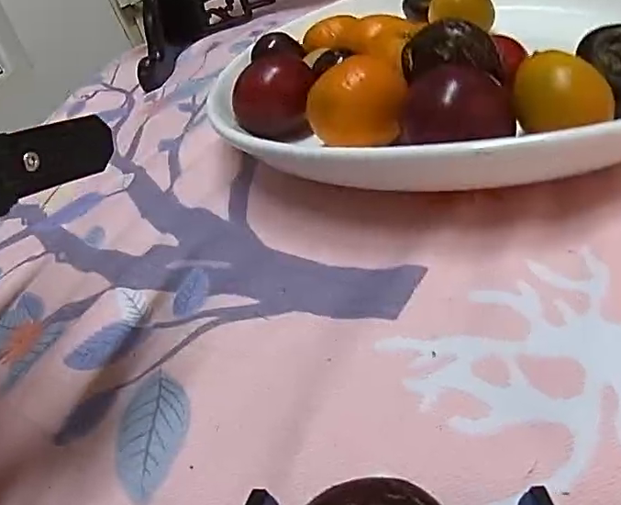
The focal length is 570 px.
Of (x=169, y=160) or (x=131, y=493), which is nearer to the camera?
(x=131, y=493)

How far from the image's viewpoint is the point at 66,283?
25.4 centimetres

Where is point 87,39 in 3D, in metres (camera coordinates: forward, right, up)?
(1.276, -0.567, 0.547)

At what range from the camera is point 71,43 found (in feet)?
4.075

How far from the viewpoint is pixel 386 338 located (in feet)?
0.535

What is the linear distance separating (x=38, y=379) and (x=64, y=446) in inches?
1.71

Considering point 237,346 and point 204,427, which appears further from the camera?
point 237,346

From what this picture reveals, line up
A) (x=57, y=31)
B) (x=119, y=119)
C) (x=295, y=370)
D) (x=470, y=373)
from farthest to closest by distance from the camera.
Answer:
(x=57, y=31)
(x=119, y=119)
(x=295, y=370)
(x=470, y=373)

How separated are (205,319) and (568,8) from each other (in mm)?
275

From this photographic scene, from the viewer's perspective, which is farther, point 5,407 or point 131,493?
point 5,407

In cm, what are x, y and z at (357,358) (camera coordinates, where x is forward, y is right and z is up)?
(16.1, 1.3, -3.1)

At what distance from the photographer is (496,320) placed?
0.155 metres

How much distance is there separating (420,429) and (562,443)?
37mm

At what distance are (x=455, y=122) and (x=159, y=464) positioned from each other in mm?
141

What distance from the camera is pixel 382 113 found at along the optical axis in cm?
20.9

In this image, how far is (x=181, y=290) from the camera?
8.46 inches

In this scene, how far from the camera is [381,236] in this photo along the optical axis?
19.9 cm

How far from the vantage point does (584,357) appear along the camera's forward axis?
0.136 metres

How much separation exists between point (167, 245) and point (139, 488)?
0.116m

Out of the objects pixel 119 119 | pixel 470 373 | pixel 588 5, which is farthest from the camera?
pixel 119 119

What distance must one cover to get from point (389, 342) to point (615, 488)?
7.7 centimetres

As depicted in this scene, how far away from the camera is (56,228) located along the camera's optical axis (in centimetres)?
30.9

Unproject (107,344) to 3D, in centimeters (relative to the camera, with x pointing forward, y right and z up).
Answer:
(20.6, -7.9, -3.2)
